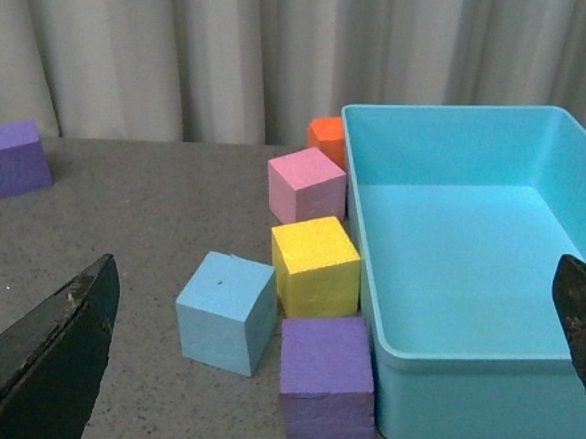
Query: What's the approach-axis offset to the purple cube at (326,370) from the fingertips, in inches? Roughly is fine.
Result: The axial distance from the jaws to the purple cube at (326,370) is 6 in.
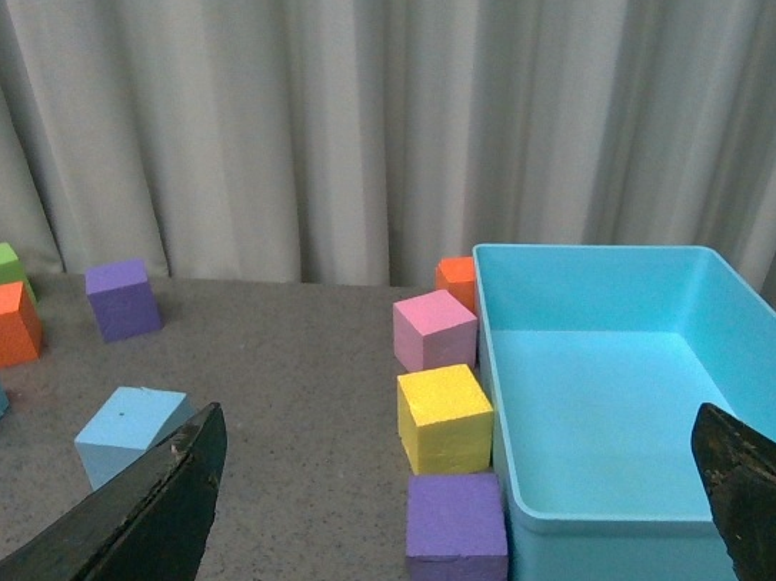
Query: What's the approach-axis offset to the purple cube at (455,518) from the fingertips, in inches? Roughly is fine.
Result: The axial distance from the jaws to the purple cube at (455,518) is 6 in.
